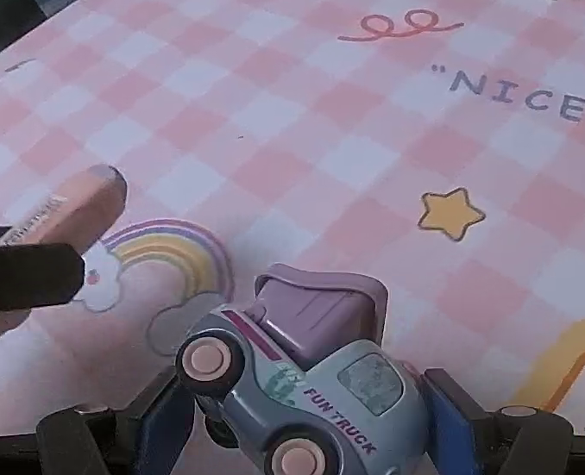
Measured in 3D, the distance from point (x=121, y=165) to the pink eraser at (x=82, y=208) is four inches.
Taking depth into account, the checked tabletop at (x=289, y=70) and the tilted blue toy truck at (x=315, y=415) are nine inches apart.
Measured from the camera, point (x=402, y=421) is five inches away.
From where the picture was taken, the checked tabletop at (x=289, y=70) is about thirteen inches away.
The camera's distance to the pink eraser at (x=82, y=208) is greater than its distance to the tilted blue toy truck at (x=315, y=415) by three inches.
